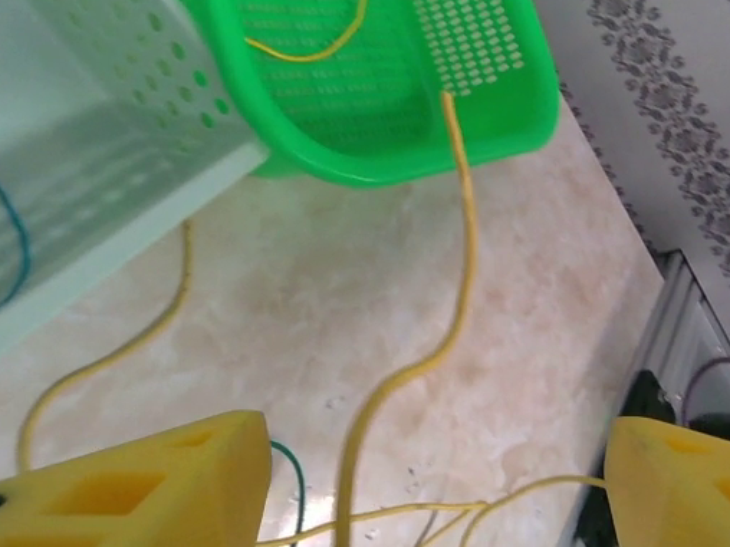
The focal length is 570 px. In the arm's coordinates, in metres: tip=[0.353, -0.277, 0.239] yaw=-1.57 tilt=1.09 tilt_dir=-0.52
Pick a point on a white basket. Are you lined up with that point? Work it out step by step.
White basket: at (117, 134)
Spot straight below the gripper: (83, 469)
Gap right in the picture ≈ -0.023 m (measured parallel to the ground, though from here the point appears right of the landing spot)
Gap up in the picture ≈ 0.157 m
Picture right, in the arm's axes = (cos(yaw), sin(yaw)) = (cos(-1.57), sin(-1.57)) = (0.001, -1.000)
Picture up, in the arm's axes = (-sin(yaw), cos(yaw)) = (1.000, 0.001)
Move = gap right × picture right + gap up × picture up = -0.023 × (0.001, -1.000) + 0.157 × (1.000, 0.001) = (0.157, 0.023) m
Goal = tip + move = (0.353, -0.277) + (0.157, 0.023) = (0.510, -0.254) m
Distance to move = √(0.157² + 0.023²) = 0.159 m
Lined up (within 0.02 m)? 0.159 ≥ 0.02, so no
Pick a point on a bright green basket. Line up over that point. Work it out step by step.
Bright green basket: at (355, 119)
Spot straight below the gripper: (83, 469)
Gap right in the picture ≈ 0.116 m
Gap up in the picture ≈ 0.232 m
Picture right, in the arm's axes = (cos(yaw), sin(yaw)) = (cos(-1.57), sin(-1.57)) = (0.001, -1.000)
Picture up, in the arm's axes = (-sin(yaw), cos(yaw)) = (1.000, 0.001)
Move = gap right × picture right + gap up × picture up = 0.116 × (0.001, -1.000) + 0.232 × (1.000, 0.001) = (0.232, -0.116) m
Goal = tip + move = (0.353, -0.277) + (0.232, -0.116) = (0.585, -0.393) m
Distance to move = √(0.232² + (-0.116)²) = 0.259 m
Lined up before the move (within 0.02 m)? 0.259 ≥ 0.02, so no
